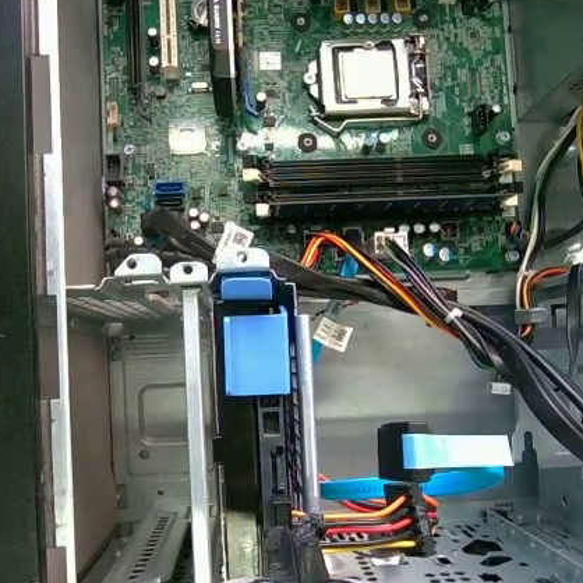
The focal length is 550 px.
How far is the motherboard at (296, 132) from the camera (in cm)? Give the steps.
Actual size ~ 24.2 cm
Endpoints: (106, 132), (512, 132)
Size in pixels = 512 - 106 = 406 px
Depth = focal length * actual size / size in pixels = 550 * 24.2 / 406 = 32.8 cm
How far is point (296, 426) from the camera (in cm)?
18.8
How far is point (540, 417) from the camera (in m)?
0.223
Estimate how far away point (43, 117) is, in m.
0.170
